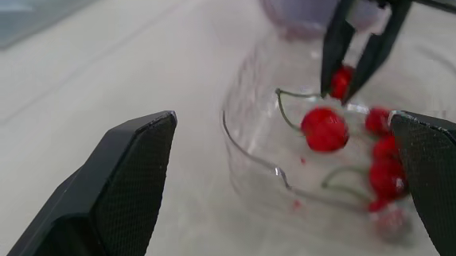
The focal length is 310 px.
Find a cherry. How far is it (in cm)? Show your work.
Pixel: (324, 129)
Endpoints: (314, 108), (334, 150)
Span in the image = √((334 − 314)² + (150 − 108)²) = 47 px
Actual span ≈ 3.0 cm
Depth = focal length × actual span ÷ span in the image = 310 × 3.0 ÷ 47 = 19.8 cm
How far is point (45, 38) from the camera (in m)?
0.364
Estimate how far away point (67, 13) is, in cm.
40.0
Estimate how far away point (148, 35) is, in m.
0.375
